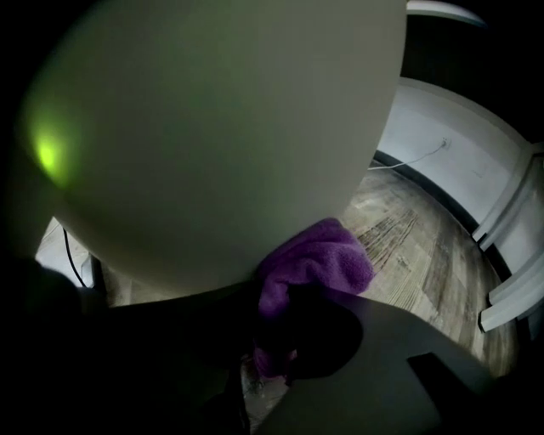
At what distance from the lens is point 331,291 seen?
7.5 cm

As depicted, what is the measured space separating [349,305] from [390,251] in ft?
0.953

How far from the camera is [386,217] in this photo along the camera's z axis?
12.49 inches

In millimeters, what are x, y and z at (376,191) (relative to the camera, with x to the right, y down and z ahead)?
(413, -112, 438)

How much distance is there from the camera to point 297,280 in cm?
9.2

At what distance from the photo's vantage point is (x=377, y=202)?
374 millimetres

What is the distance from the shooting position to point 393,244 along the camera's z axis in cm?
24.7

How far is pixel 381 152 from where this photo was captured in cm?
81.0

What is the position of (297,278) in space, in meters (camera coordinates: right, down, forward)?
(0.017, 0.046, 0.094)

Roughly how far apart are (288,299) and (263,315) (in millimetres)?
23

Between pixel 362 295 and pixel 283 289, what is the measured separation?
0.575 ft

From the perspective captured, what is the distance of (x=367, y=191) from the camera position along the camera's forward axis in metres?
0.425

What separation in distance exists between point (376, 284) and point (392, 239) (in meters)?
0.156

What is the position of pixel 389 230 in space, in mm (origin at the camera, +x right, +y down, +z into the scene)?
(312, 32, 280)

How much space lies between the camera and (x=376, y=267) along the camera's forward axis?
205 mm

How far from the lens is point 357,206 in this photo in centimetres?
34.6

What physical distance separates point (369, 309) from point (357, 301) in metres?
0.010
